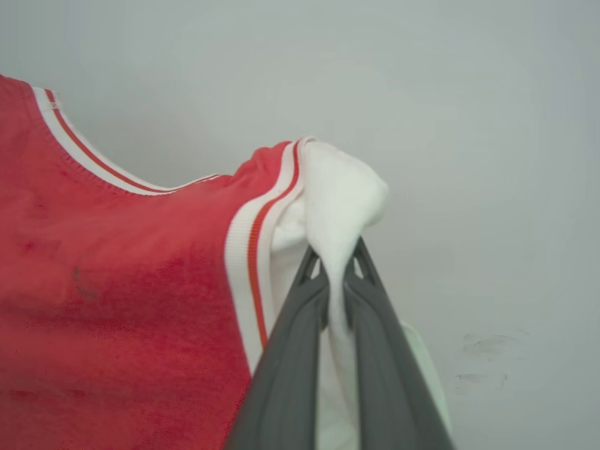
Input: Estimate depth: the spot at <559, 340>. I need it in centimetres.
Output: Around 36.3 centimetres.
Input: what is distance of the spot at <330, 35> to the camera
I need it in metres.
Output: The depth is 0.315 metres.
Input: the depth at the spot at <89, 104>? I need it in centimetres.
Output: I'd say 41.9 centimetres.
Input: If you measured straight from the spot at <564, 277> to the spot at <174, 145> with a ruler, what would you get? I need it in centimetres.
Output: Around 53.6 centimetres.
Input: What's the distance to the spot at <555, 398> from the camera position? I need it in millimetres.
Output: 372 millimetres or so.
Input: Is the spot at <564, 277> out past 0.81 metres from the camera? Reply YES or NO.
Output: NO
